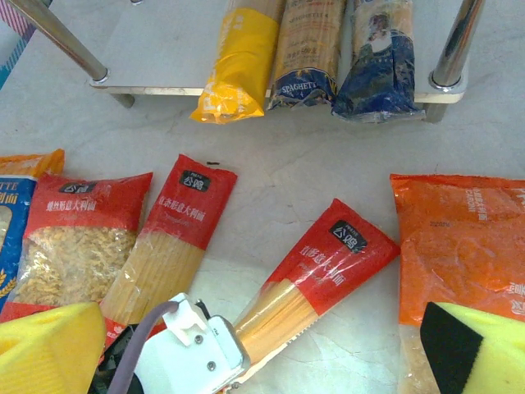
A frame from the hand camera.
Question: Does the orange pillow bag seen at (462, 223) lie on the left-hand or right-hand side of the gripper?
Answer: Right, no doubt.

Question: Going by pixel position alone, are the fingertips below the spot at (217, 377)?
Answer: No.

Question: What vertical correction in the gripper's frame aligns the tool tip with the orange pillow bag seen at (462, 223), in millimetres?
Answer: Go 75 millimetres down.

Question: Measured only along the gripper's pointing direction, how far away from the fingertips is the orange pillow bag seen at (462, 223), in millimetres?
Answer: 181 millimetres.

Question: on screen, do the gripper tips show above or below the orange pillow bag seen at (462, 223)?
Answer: In the image, the gripper tips are below the orange pillow bag seen at (462, 223).

